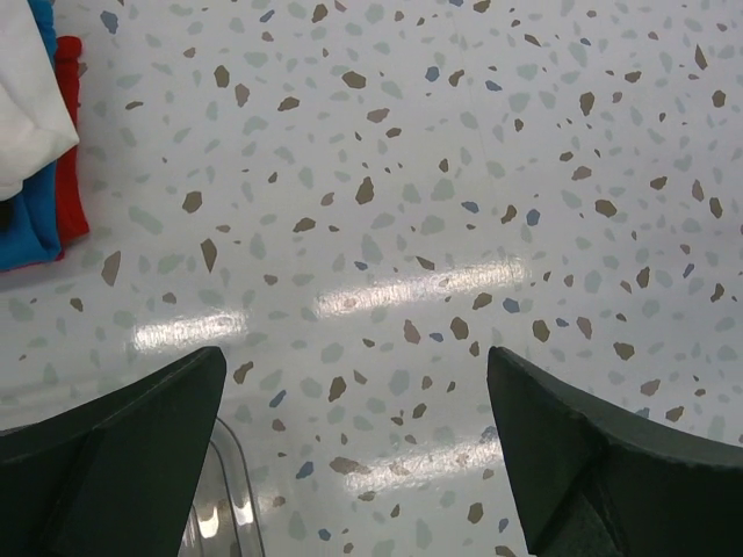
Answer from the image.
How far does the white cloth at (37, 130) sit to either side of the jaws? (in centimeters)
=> Left by 21 centimeters
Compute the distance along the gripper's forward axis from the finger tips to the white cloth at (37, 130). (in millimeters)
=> Approx. 183 millimeters
